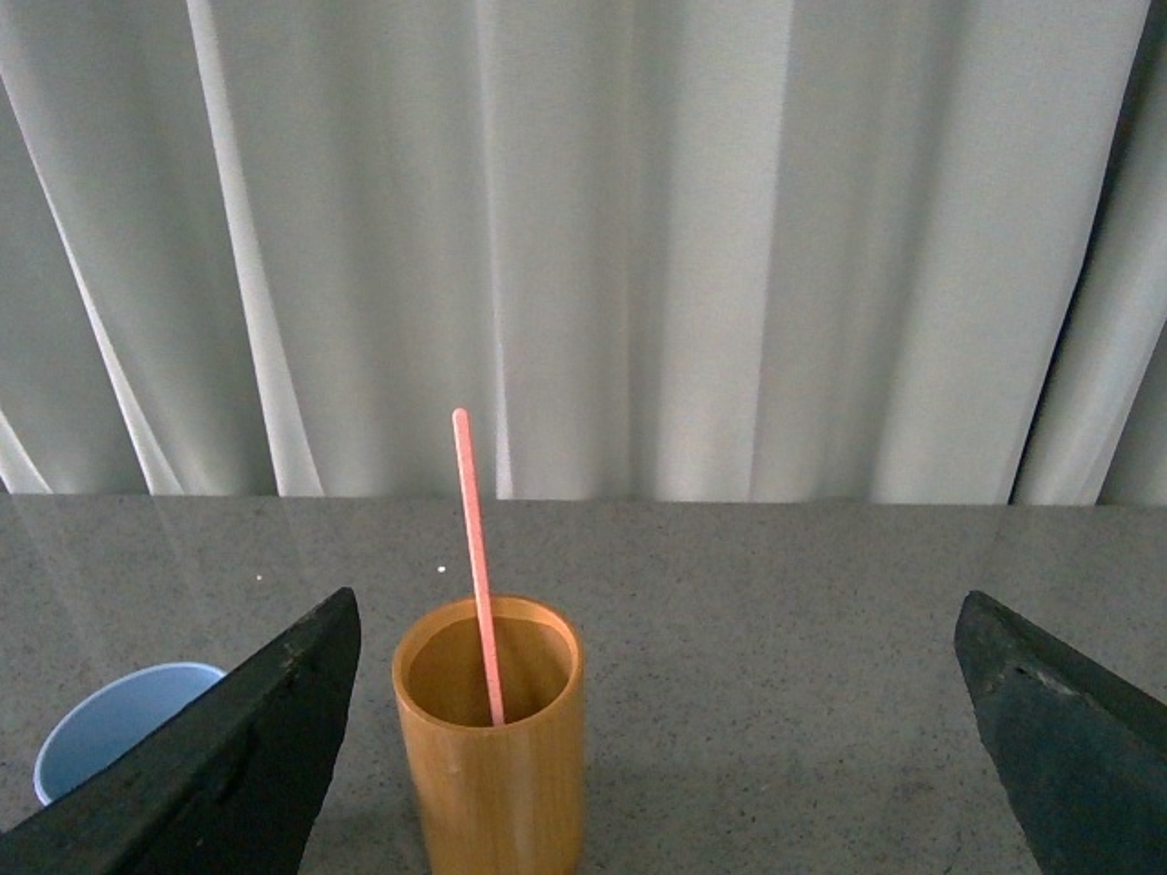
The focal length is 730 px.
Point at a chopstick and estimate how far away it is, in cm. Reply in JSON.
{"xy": [478, 556], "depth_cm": 33.2}
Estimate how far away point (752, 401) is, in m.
0.59
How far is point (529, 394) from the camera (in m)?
0.59
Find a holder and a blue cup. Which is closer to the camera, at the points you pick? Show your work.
Holder: at (489, 755), depth ≈ 28.1 cm
Blue cup: at (110, 720), depth ≈ 32.9 cm
Comparison: 28.1 < 32.9
Answer: holder
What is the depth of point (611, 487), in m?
0.66
